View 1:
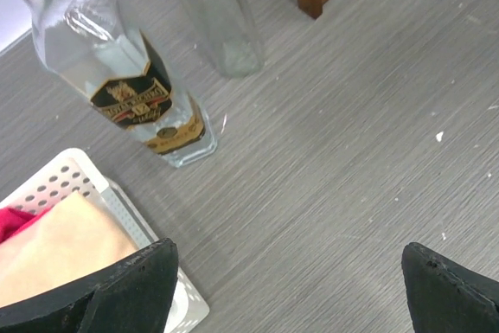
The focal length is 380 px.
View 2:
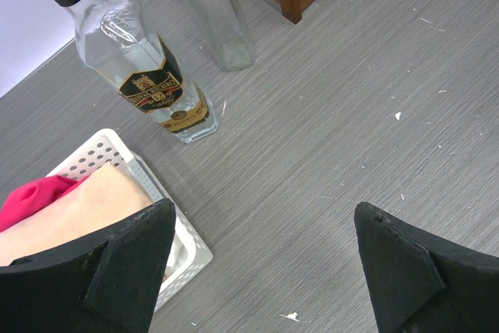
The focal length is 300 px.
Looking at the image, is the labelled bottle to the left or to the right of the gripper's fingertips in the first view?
Left
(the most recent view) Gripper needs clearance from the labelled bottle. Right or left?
Right
